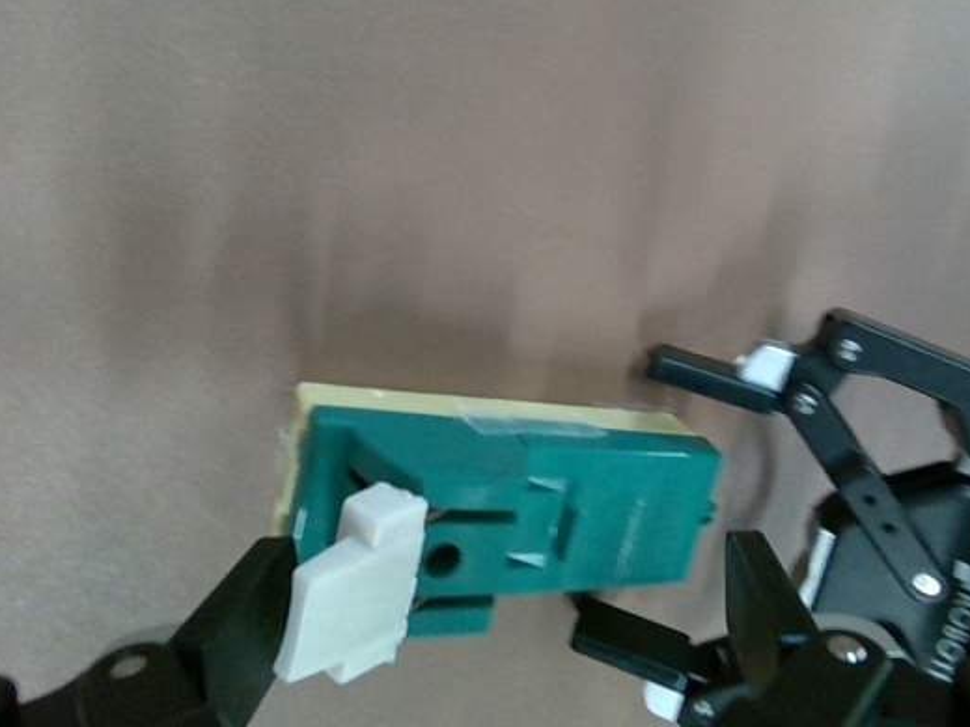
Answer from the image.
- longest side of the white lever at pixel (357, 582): 3.8 cm
